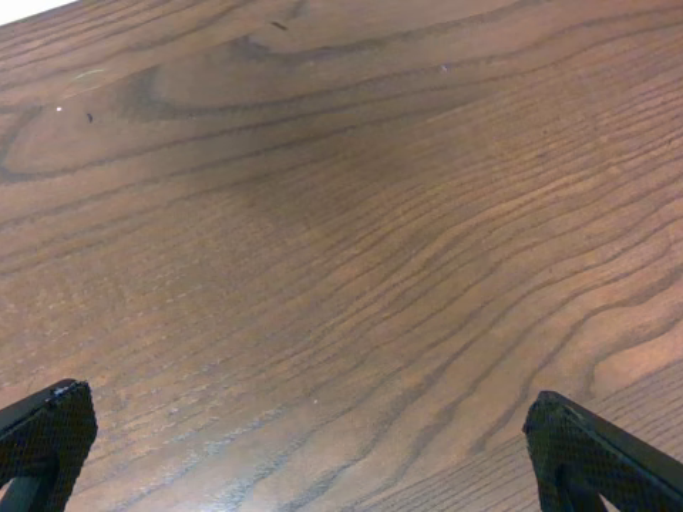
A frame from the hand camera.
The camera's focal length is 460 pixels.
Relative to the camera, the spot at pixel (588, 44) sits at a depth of 31.6 cm.
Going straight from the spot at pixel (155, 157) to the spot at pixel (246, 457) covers 18.1 cm.
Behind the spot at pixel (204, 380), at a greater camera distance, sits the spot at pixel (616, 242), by 4.2 cm.
